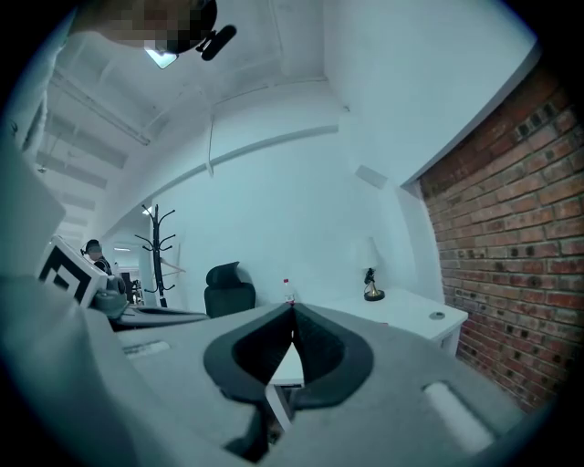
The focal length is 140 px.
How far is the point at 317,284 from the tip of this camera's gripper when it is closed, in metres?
0.91

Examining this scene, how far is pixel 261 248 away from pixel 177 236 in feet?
3.25

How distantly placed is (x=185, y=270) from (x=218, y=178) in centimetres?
97.1

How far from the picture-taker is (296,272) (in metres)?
0.98

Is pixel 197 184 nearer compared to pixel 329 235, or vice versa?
pixel 329 235

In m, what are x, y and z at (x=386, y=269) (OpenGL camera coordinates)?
(0.688, -0.273, -0.883)

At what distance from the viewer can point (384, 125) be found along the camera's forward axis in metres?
0.71

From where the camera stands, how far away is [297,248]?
39.62 inches

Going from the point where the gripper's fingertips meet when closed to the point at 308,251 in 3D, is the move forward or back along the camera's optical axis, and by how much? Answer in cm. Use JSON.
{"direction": "forward", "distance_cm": 88.4}

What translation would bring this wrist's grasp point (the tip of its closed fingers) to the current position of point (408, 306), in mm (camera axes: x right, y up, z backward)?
(578, -316, -407)

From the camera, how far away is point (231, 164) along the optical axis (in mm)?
1233

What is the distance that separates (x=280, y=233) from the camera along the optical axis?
3.422 ft

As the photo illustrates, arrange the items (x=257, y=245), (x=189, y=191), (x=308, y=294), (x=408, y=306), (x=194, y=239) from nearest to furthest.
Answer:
(x=408, y=306) < (x=308, y=294) < (x=257, y=245) < (x=194, y=239) < (x=189, y=191)

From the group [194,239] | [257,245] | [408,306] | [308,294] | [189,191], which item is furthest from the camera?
[189,191]

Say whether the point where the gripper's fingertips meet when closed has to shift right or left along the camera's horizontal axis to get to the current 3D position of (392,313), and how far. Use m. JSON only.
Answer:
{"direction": "right", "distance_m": 0.485}

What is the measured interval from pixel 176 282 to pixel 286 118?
6.674ft

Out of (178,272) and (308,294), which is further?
(178,272)

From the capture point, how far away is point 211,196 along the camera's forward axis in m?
1.20

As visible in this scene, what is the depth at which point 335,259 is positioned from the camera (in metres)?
0.95

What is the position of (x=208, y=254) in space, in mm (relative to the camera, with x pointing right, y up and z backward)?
(-753, -200, -1109)

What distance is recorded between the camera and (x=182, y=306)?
3.521 ft

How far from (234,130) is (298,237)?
1366 millimetres

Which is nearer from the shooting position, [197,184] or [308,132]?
[308,132]

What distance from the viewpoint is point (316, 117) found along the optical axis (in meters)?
1.12

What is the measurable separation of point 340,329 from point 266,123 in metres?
1.67

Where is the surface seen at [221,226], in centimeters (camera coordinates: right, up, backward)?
(-63.1, 5.2, -113.1)

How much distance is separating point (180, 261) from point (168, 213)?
0.58m
